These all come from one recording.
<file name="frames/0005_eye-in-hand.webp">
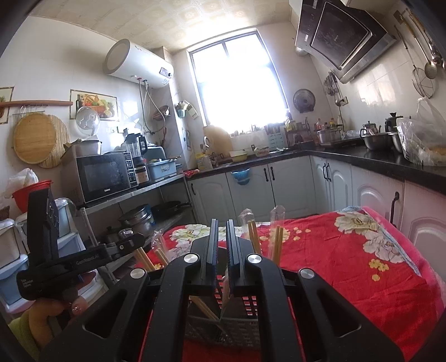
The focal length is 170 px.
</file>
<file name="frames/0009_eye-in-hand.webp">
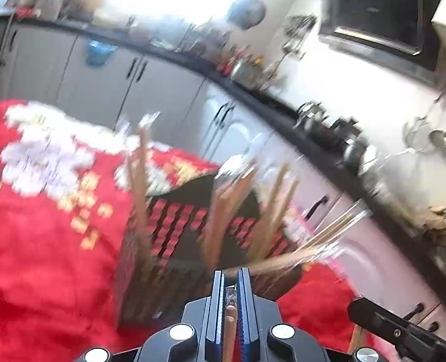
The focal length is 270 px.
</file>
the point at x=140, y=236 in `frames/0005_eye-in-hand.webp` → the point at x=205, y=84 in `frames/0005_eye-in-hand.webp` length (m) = 2.48
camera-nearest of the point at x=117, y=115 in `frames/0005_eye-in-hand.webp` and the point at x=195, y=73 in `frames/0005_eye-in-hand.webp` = point at x=117, y=115 in `frames/0005_eye-in-hand.webp`
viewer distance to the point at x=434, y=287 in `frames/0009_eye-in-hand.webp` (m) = 0.40
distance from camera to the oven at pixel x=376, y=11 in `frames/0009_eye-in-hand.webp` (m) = 1.04
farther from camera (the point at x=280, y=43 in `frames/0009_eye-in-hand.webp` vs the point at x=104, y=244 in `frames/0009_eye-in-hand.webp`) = point at x=280, y=43 in `frames/0009_eye-in-hand.webp`
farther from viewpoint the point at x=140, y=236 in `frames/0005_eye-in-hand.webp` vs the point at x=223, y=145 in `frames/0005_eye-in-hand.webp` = point at x=223, y=145 in `frames/0005_eye-in-hand.webp`
